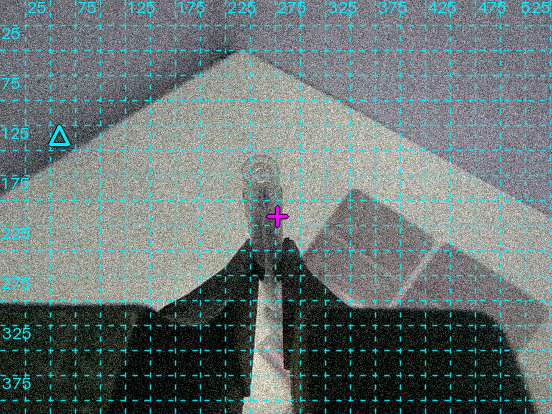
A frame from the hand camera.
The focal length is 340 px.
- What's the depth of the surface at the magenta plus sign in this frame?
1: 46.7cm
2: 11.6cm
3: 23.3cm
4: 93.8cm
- 2
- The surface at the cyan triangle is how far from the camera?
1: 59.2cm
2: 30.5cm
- 1
